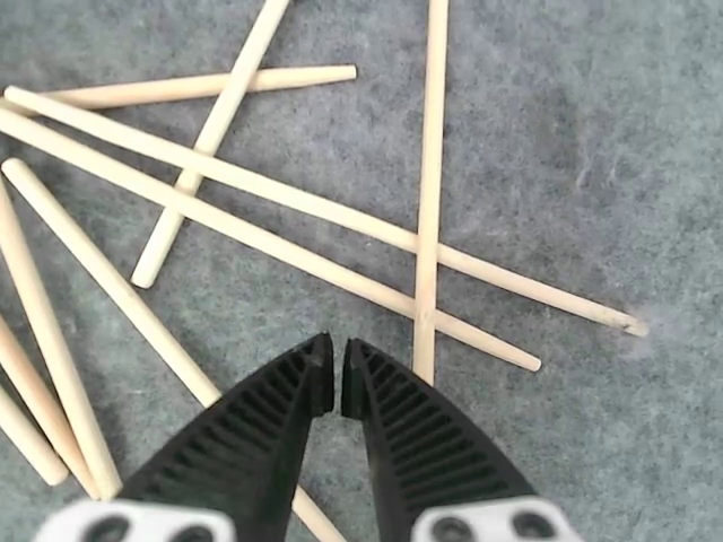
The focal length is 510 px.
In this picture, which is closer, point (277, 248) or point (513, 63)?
point (277, 248)

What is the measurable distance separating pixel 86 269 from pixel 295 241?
2.24 inches

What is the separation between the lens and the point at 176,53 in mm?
147

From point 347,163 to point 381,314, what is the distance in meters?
0.047

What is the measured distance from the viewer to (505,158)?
163 mm

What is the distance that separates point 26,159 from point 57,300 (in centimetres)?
3.9

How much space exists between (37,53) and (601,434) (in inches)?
7.97

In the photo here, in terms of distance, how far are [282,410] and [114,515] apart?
3.7cm

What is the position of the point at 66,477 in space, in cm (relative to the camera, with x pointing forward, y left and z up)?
(13.7, 8.2, -5.5)

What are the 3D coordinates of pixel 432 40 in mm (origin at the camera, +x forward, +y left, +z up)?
(158, -18, 72)

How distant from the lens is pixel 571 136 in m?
0.166

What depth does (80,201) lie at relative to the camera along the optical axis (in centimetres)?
14.0

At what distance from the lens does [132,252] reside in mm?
142

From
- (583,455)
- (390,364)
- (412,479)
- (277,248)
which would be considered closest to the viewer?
(412,479)

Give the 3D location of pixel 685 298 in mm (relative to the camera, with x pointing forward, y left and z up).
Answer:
(172, -105, -9)

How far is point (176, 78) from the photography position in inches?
5.79

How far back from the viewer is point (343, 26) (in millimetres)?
157

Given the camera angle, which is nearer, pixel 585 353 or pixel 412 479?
pixel 412 479

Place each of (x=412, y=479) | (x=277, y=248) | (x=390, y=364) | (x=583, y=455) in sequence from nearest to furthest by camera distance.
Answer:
1. (x=412, y=479)
2. (x=390, y=364)
3. (x=277, y=248)
4. (x=583, y=455)

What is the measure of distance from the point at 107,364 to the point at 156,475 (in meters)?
0.070

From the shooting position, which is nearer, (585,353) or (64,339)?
(64,339)

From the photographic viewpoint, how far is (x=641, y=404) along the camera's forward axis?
0.168 meters

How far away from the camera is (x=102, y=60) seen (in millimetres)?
144
